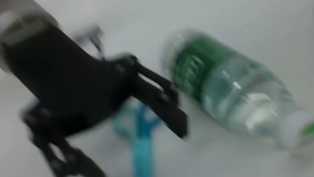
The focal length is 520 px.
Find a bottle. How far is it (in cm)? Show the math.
Pixel: (240, 91)
Endpoints: (221, 125), (259, 62)
Span in pixels = √((259 − 221)² + (125 − 62)²) = 74 px
Physical span ≈ 6.1 cm
Distance = focal length × physical span / span in pixels = 520 × 6.1 / 74 = 42.9 cm
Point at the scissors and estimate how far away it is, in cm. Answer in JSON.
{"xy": [141, 167], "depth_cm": 44.8}
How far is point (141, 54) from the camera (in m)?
0.599
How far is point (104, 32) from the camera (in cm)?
66.5
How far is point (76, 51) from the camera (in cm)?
37.9
